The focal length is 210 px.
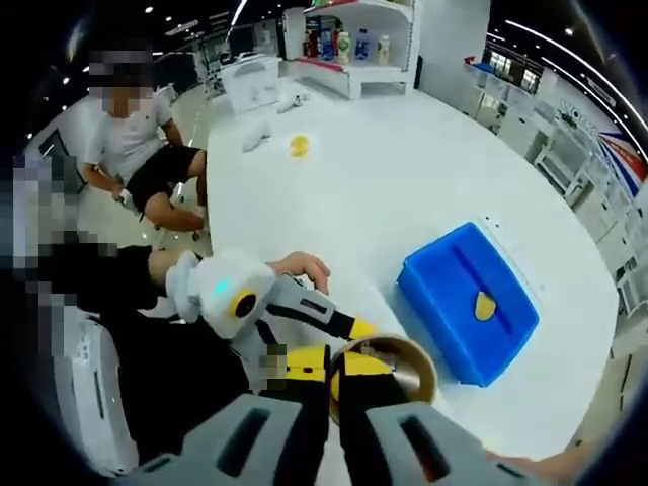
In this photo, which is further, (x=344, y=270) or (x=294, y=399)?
(x=344, y=270)

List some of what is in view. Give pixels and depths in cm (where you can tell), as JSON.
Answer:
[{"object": "seated person", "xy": [142, 142]}, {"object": "blue box", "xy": [446, 304]}, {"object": "white table", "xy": [405, 172], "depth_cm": 50.7}]

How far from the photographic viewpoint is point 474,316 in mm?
298

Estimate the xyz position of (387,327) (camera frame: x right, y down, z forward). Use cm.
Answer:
(8.1, 13.2, 30.8)

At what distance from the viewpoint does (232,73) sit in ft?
2.025

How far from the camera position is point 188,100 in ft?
12.372

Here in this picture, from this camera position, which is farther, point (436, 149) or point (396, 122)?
point (396, 122)

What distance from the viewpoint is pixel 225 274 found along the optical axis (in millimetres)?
140

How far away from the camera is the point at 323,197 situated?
459 mm

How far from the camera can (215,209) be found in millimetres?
456

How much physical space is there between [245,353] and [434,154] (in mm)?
667

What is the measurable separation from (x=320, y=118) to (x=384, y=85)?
664 mm

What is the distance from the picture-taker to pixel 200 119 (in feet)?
9.368

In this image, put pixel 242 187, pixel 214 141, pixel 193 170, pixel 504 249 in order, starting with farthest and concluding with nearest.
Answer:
pixel 193 170 > pixel 214 141 > pixel 242 187 > pixel 504 249

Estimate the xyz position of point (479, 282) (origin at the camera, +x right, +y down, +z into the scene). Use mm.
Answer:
(270, 75, 329)

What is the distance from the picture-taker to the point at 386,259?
373mm

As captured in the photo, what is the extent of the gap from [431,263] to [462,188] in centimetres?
26.7

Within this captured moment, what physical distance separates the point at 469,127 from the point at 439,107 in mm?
204
